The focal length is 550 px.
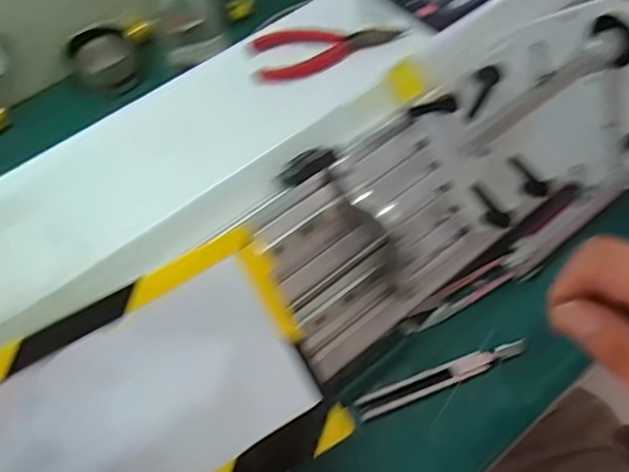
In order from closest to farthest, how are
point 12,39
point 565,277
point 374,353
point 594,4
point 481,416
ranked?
point 565,277 < point 594,4 < point 481,416 < point 374,353 < point 12,39

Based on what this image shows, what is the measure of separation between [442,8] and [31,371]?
15.72 inches

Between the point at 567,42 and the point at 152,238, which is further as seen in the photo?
the point at 152,238

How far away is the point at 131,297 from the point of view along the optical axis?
323 millimetres

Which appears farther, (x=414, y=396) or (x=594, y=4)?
(x=414, y=396)

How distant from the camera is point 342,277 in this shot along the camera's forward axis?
0.39m

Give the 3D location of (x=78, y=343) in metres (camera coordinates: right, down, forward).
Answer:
(-0.134, 0.061, 0.312)

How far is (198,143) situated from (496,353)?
28.9 cm

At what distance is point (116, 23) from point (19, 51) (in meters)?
0.11

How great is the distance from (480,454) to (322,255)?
18.9cm

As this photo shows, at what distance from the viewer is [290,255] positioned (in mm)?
375

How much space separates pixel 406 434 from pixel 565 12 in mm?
320

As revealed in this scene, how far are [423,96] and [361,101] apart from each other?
4.9 centimetres

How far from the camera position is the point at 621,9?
345mm

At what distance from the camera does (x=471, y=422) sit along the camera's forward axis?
0.41 m

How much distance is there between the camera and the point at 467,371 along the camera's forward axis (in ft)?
1.39

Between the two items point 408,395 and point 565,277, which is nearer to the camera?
point 565,277

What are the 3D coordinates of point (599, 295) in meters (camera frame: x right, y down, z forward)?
(0.132, 0.028, 0.255)

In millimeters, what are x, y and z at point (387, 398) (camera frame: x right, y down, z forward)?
(55, 124, 420)

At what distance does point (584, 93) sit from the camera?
39.7 centimetres

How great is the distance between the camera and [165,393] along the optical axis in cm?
32.9

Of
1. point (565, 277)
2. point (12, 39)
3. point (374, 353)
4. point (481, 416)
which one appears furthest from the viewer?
point (12, 39)

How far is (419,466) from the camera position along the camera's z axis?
40.6 centimetres
